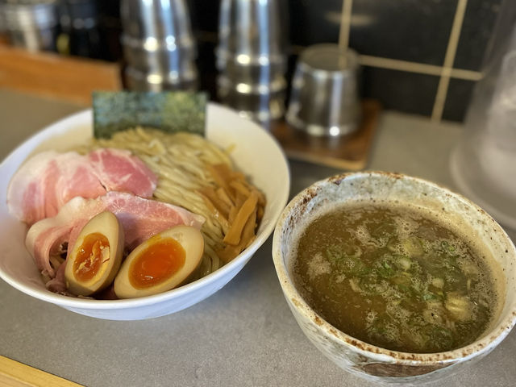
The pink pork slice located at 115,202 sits 497mm from the camera.
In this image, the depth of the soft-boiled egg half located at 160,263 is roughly 466mm.
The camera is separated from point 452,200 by 480mm.
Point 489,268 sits 458mm from the camera.
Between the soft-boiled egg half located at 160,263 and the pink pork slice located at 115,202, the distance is 58mm.
